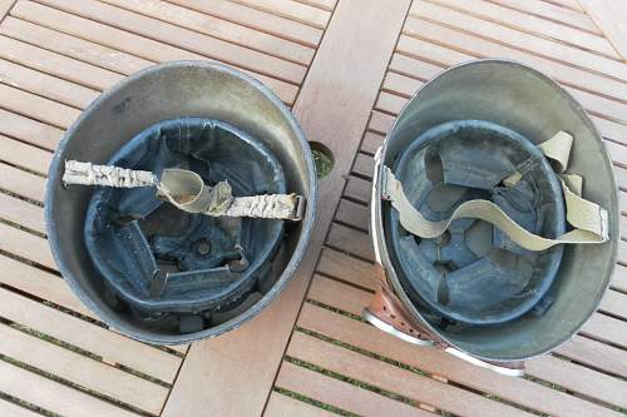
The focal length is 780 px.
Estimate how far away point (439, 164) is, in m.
0.77
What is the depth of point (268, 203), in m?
0.68
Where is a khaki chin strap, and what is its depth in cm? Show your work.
Pixel: (188, 190)
Endpoints: (65, 168), (301, 213)
Size in pixels = sqrt((301 - 65)^2 + (213 - 168)^2) = 240 px
True size ≈ 20.5 cm
Depth = focal length * true size / size in pixels = 780 * 20.5 / 240 = 66.6 cm
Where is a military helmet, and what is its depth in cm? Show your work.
Pixel: (493, 217)
Endpoints: (483, 365), (503, 61)
Size in pixels = sqrt((503 - 483)^2 + (365 - 61)^2) = 305 px
True size ≈ 28.3 cm
Depth = focal length * true size / size in pixels = 780 * 28.3 / 305 = 72.4 cm
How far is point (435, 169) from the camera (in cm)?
77.2
